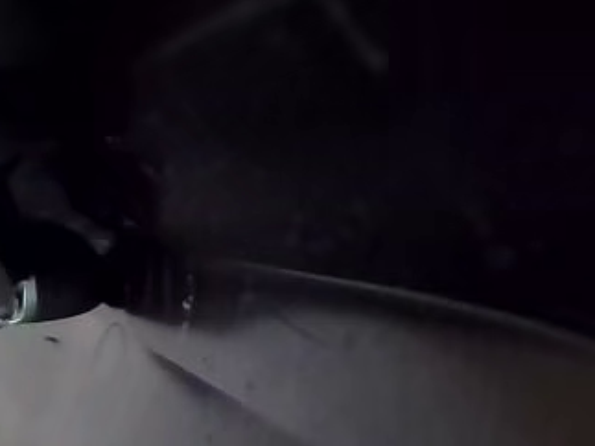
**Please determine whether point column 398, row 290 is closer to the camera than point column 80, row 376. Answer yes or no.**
yes

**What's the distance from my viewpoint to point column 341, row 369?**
approx. 9.1 centimetres

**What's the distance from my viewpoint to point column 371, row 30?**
approx. 7.6 centimetres

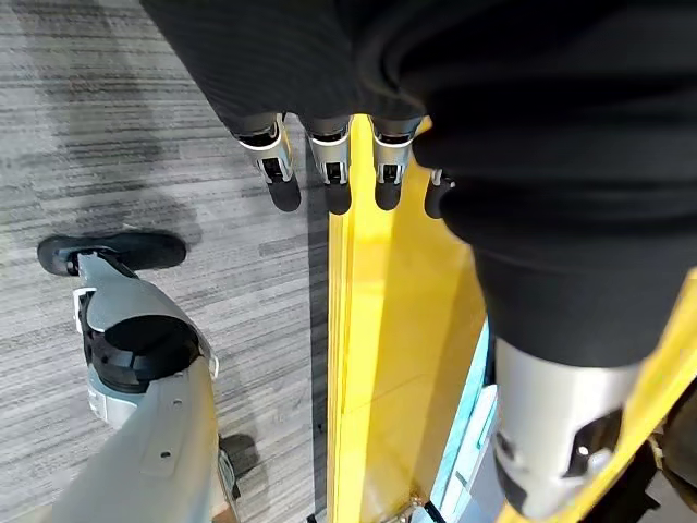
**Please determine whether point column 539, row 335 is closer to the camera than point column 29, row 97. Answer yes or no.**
yes

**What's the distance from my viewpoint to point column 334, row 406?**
approx. 65.9 centimetres

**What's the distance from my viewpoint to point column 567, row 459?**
approx. 6.8 centimetres

